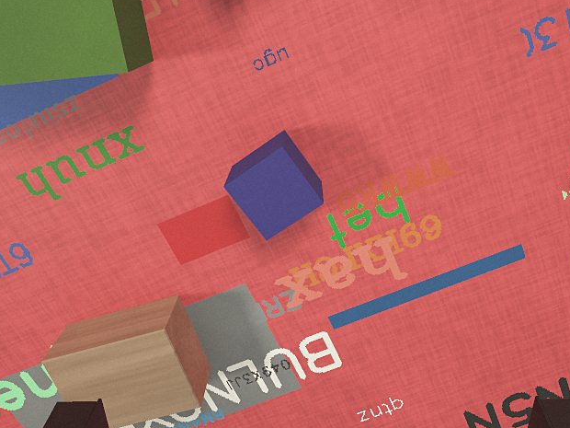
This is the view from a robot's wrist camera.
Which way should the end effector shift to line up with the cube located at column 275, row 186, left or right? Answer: Left
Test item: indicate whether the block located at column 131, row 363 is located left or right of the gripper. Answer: Left
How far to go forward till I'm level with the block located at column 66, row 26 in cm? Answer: 13.0 cm
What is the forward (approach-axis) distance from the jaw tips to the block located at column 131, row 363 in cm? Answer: 12.0 cm
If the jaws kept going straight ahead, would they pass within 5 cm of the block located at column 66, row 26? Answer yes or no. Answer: No
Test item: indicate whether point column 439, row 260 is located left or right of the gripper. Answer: Right
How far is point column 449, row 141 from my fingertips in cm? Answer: 17.8 cm
